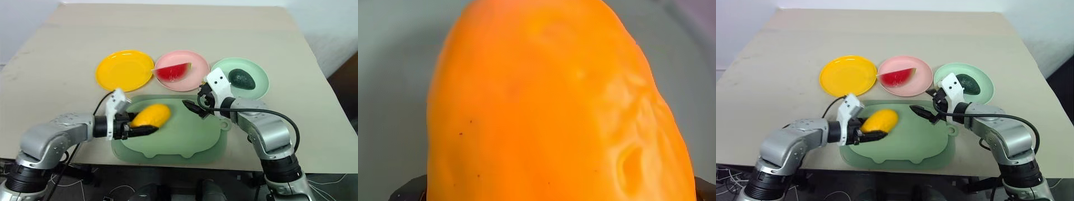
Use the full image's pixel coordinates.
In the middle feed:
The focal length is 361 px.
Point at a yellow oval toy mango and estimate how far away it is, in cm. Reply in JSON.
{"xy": [566, 182], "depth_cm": 5.8}
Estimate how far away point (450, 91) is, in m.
0.070
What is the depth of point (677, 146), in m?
0.071
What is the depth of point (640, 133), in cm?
6.4
